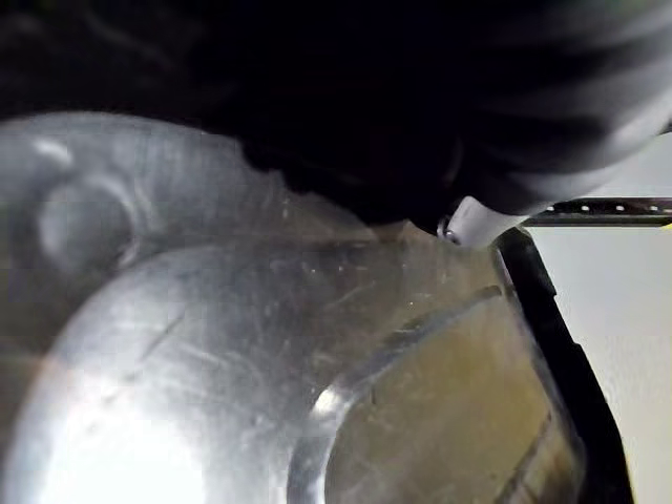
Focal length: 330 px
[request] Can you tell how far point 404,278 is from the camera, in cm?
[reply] 11.6cm
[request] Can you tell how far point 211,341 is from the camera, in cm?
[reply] 8.3cm
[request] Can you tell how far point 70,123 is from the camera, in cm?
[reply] 7.4cm
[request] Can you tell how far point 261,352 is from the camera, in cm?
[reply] 8.9cm
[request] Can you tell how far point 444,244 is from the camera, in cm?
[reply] 12.6cm
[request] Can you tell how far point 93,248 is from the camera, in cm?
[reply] 7.5cm
